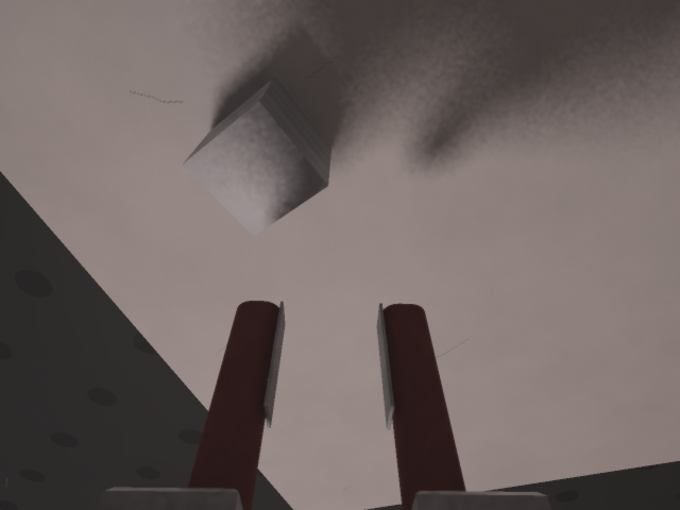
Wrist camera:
Please estimate how far the cube at x=262, y=158 lies from the point at x=537, y=138. Use centimeters.

Looks like 9.9 centimeters.

Please report the distance between the lens and the cube at x=262, y=158. Use centimeters.

That's 12.5 centimeters.

Depth to the point at x=86, y=311, please. Use centimeters.

Somewhere near 20.4 centimeters.

Give the depth of the point at x=133, y=47 relative to the camera. Use centimeters.

Roughly 13.7 centimeters.

What's the range from the camera to the point at x=62, y=295, in centimeters?

19.8 centimeters.

Is the point at x=87, y=325 set back farther from the camera than the point at x=537, y=138?

Yes.

